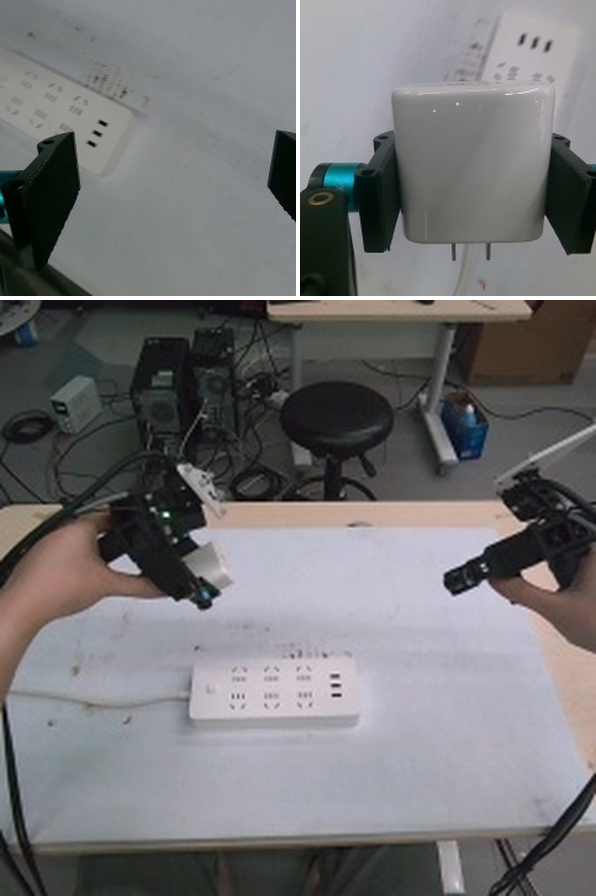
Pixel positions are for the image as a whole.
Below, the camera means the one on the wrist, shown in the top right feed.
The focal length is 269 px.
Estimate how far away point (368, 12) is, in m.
0.342
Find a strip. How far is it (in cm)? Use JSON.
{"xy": [527, 52], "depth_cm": 28.5}
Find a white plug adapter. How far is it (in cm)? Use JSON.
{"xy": [473, 163], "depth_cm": 9.0}
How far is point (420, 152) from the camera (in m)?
0.089
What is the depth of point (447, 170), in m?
0.091
